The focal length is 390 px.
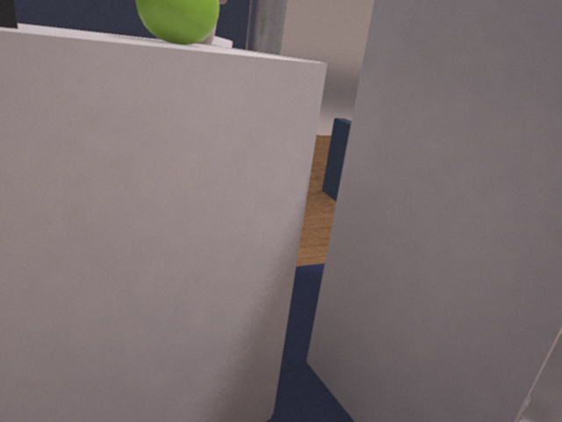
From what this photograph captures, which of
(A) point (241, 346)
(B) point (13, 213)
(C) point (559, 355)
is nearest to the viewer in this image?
(B) point (13, 213)

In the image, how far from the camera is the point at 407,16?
0.367m

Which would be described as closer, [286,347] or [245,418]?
[245,418]

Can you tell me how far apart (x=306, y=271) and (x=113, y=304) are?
22.66 inches

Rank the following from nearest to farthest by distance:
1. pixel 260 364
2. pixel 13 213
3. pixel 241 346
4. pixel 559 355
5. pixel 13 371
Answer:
1. pixel 13 213
2. pixel 13 371
3. pixel 241 346
4. pixel 260 364
5. pixel 559 355

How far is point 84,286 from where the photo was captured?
270 millimetres

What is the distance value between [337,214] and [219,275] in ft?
0.653

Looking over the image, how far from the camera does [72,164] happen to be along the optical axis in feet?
0.772

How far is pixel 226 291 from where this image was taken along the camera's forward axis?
0.358 metres

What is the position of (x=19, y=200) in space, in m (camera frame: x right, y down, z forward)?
(-0.153, -0.006, 0.225)

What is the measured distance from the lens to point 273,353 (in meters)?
0.444

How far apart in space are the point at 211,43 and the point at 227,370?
566 mm

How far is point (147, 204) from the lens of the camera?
27.6 cm

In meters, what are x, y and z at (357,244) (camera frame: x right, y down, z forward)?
(0.092, 0.041, 0.462)

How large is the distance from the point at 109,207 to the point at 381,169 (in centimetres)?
27.7

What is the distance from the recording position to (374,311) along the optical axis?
450 millimetres

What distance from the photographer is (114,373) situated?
12.39 inches

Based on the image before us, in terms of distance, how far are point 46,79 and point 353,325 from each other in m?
0.412

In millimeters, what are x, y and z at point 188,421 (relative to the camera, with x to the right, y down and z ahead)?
(-95, 216, 396)

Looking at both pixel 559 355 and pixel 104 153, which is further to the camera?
pixel 559 355

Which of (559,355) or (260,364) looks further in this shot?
(559,355)

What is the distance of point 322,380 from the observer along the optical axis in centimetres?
55.8

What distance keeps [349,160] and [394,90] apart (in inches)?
3.83
